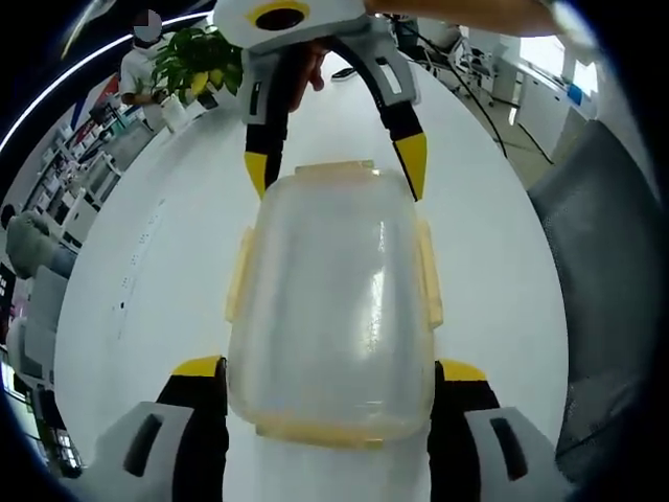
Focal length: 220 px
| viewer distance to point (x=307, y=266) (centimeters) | 12 |
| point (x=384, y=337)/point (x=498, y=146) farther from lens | point (x=498, y=146) |
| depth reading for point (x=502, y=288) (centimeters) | 16 |
